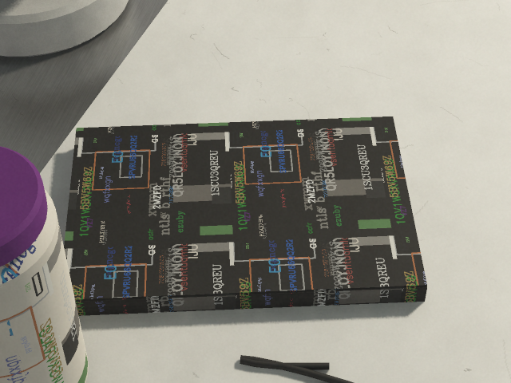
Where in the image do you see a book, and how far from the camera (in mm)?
(240,217), 590 mm

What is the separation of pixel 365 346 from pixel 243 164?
0.138 meters

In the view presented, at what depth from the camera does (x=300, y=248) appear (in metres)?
0.574

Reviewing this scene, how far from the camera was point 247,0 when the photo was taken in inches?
29.61

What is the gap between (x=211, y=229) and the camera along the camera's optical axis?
0.584 metres

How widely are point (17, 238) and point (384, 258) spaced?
0.223 m

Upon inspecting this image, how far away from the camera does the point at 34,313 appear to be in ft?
1.476

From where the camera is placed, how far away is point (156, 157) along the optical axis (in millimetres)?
623

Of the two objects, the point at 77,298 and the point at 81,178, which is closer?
the point at 77,298

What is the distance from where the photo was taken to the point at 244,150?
62.7cm

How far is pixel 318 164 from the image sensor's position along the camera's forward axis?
2.029ft

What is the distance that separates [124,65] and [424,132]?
0.205 m

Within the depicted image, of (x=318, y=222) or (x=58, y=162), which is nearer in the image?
(x=318, y=222)

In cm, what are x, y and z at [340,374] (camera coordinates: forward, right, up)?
(53.3, 4.3, -9.3)

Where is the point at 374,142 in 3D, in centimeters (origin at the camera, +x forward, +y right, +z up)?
(63.1, 7.2, 3.0)

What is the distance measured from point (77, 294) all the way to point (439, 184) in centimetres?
22.4

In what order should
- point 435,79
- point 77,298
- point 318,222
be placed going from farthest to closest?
point 435,79, point 318,222, point 77,298

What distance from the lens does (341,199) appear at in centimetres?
59.9
